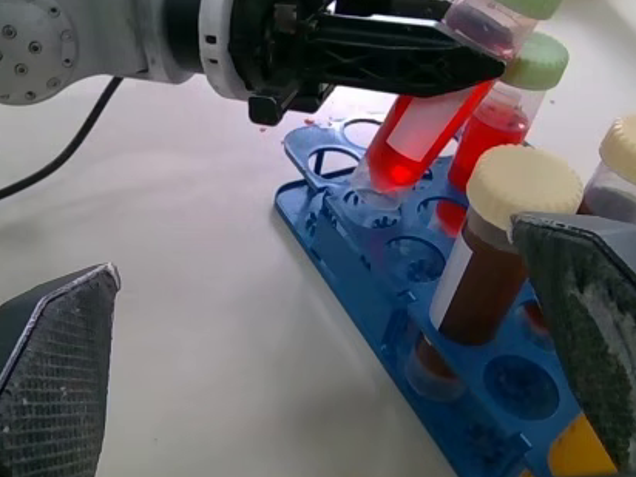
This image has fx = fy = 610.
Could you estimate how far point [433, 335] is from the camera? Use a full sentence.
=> Along the camera's viewing axis, point [433, 335] is 0.23 m out.
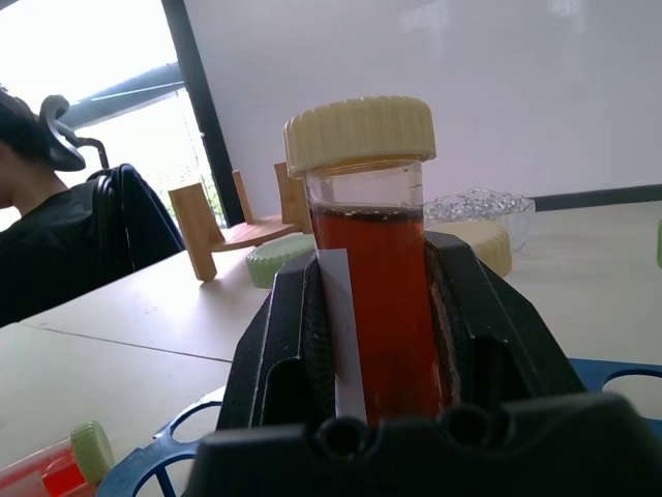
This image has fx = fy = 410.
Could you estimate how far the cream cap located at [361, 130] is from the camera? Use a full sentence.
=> Along the camera's viewing axis, the cream cap located at [361, 130] is 0.08 m out.
